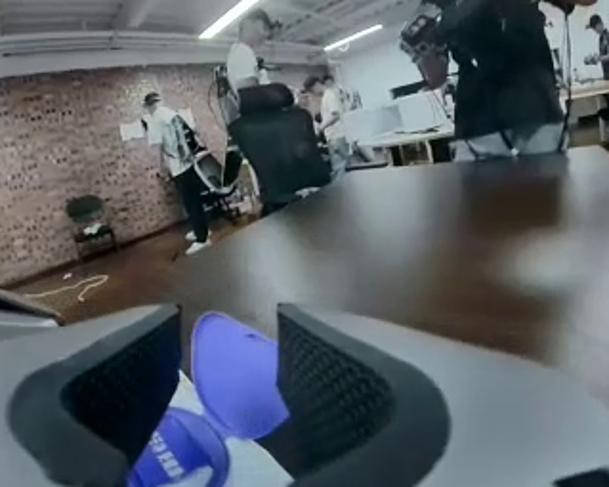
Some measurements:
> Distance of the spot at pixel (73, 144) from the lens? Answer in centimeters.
249.8 centimeters
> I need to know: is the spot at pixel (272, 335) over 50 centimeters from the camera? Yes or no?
no
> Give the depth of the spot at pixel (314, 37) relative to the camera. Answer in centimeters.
464.0 centimeters
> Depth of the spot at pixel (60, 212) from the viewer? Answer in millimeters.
2523 millimeters
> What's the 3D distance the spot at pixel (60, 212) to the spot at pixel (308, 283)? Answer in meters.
3.467 meters
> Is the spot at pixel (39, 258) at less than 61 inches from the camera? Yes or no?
no
